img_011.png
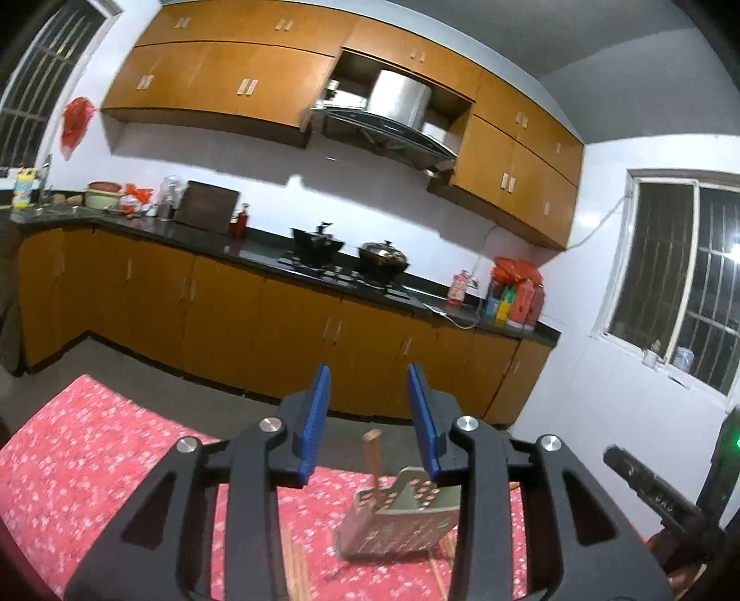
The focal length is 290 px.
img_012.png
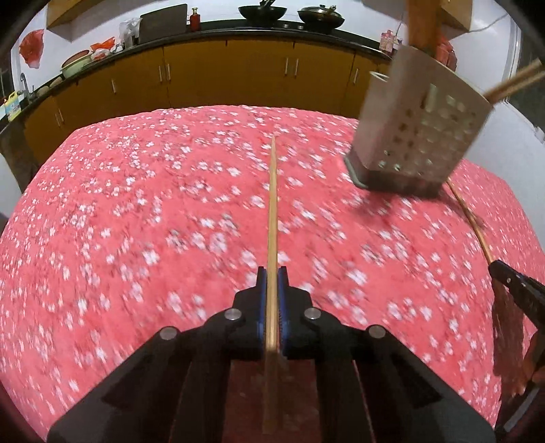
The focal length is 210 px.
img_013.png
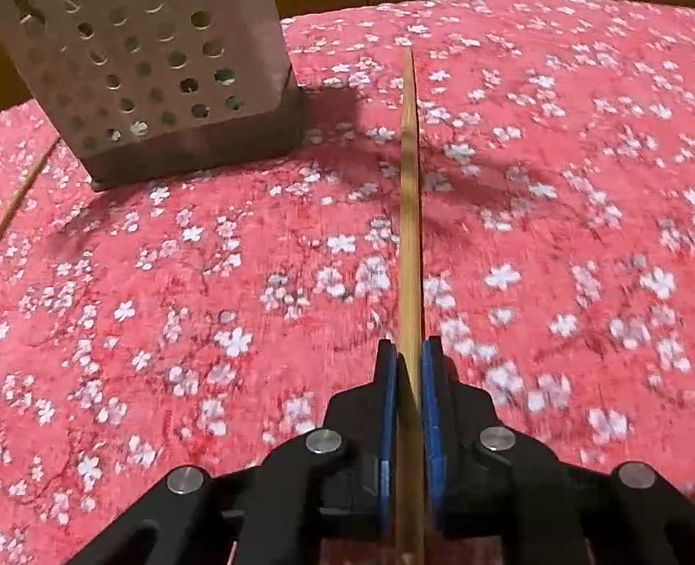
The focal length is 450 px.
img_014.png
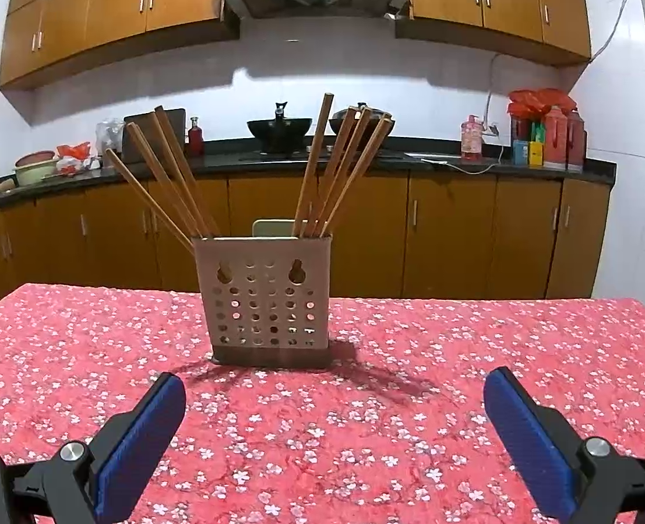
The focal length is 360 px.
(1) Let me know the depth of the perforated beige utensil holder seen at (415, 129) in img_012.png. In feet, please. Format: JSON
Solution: {"answer_ft": 0.4}
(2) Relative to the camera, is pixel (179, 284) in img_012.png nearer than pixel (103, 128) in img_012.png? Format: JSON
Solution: {"answer": true}
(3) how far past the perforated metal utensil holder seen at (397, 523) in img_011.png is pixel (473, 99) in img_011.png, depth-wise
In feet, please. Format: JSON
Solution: {"answer_ft": 3.8}
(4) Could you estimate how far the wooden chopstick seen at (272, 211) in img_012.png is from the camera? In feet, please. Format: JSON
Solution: {"answer_ft": 0.5}
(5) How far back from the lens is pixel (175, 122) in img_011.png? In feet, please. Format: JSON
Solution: {"answer_ft": 4.3}
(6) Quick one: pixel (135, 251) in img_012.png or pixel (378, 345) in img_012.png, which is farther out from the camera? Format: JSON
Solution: {"answer": "pixel (135, 251) in img_012.png"}
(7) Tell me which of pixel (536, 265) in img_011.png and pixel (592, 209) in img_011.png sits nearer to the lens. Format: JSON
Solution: {"answer": "pixel (592, 209) in img_011.png"}
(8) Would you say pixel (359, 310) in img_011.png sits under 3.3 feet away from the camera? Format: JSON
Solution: {"answer": false}
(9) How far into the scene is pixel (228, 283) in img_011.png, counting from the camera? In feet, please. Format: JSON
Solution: {"answer_ft": 4.0}
